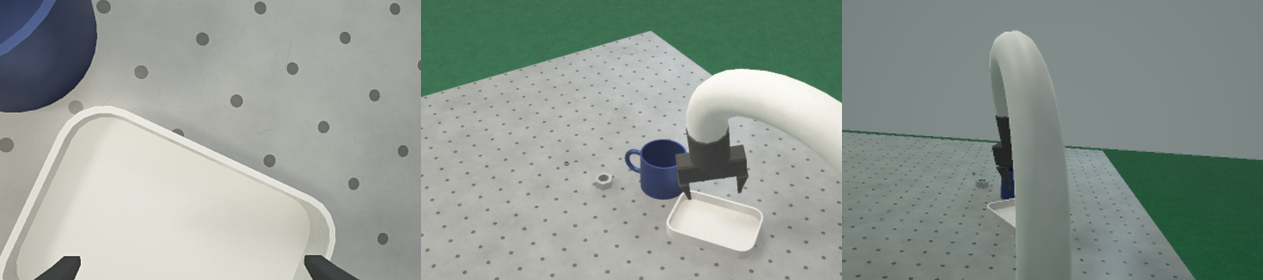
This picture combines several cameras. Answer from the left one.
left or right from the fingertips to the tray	Left
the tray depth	176 millimetres
